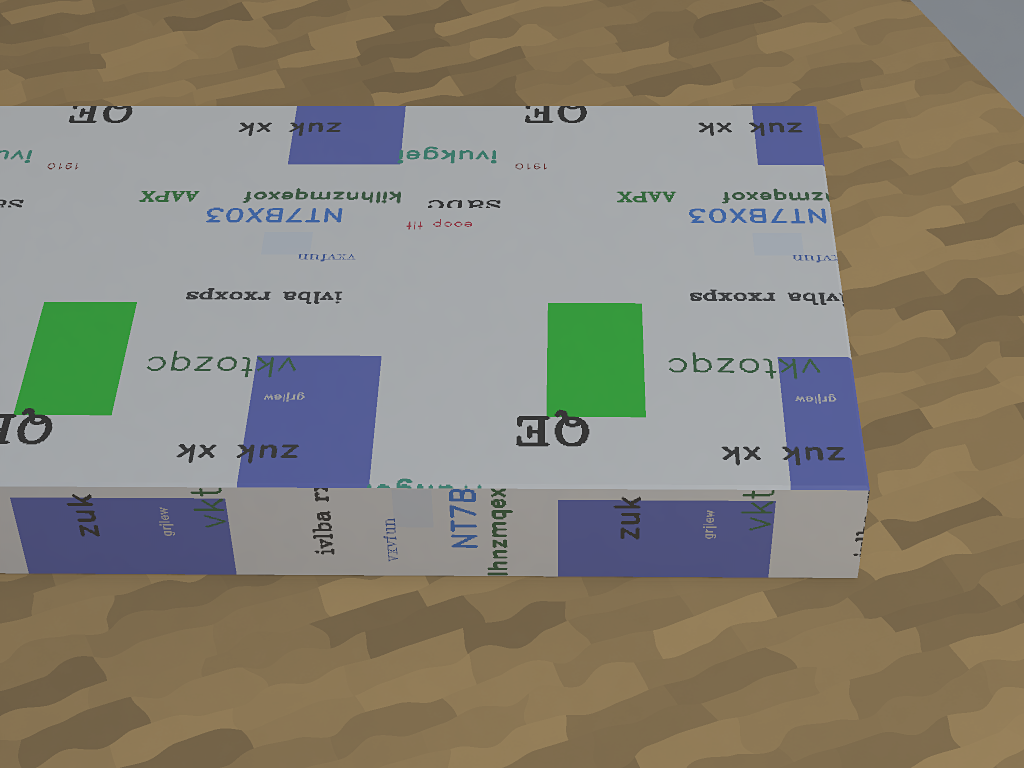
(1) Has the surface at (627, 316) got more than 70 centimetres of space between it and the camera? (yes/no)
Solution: no
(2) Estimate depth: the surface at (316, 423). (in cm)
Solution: 53.7 centimetres
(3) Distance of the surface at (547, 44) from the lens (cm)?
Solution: 71.5 centimetres
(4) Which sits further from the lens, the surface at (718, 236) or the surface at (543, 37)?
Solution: the surface at (543, 37)
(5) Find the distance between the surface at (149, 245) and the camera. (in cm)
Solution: 58.9 centimetres
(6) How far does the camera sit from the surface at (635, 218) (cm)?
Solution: 59.4 centimetres
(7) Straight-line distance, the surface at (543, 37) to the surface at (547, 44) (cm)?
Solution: 0.4 centimetres
